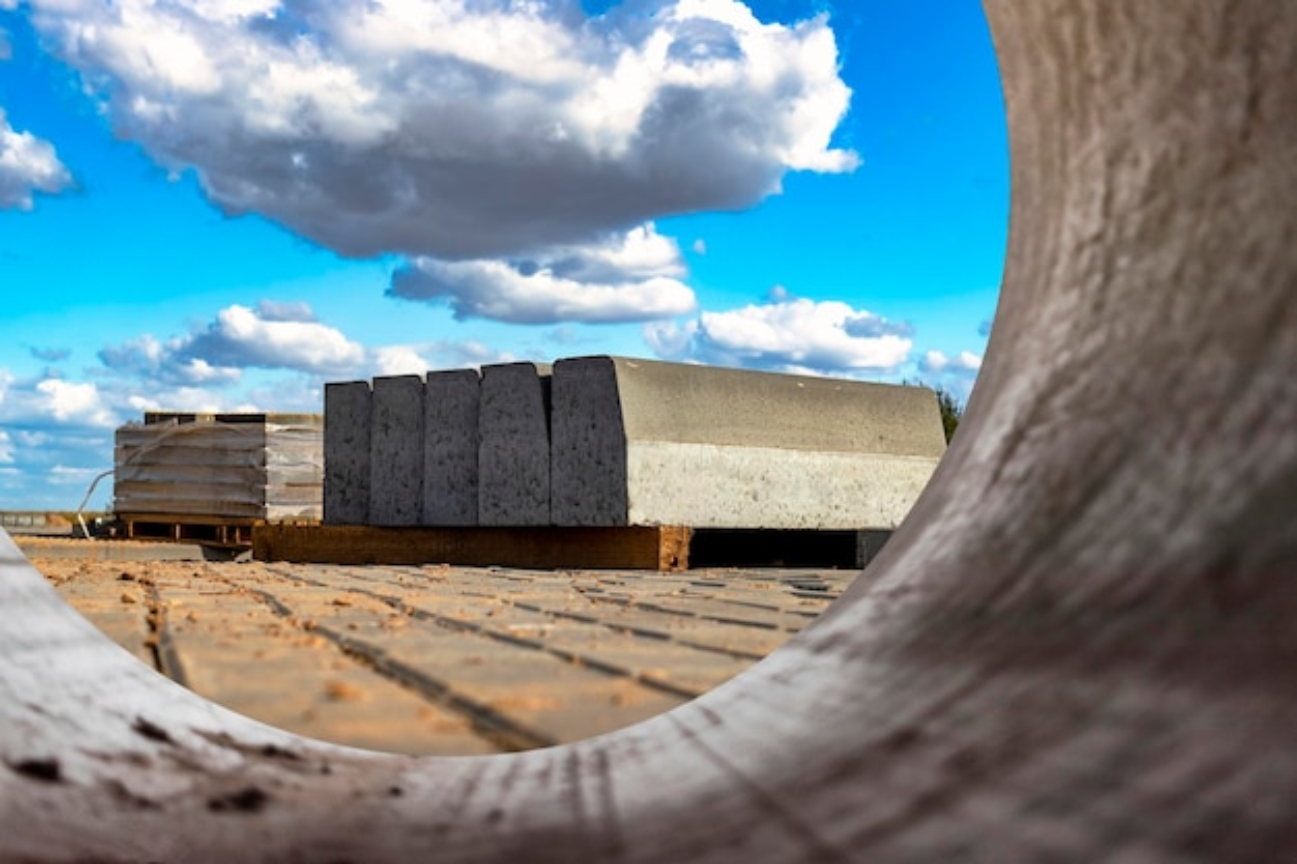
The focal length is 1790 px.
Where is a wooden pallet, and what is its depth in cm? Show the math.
Position in the image: (564, 550)
Opposite edges: (253, 543), (881, 543)
Size in pixels = 881 - 253 = 628 px
Actual size ≈ 118.7 cm
Depth = focal length · actual size / size in pixels = 1790 · 118.7 / 628 = 338.3 cm
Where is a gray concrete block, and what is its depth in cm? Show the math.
Position in the image: (734, 448)
Opposite edges: (556, 440), (941, 452)
Size in pixels = √((941 - 556)² + (452 - 440)²) = 385 px
Actual size ≈ 71.5 cm
Depth = focal length · actual size / size in pixels = 1790 · 71.5 / 385 = 332.4 cm
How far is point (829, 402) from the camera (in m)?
3.560
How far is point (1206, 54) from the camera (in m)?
1.398
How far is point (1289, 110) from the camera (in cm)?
138.1
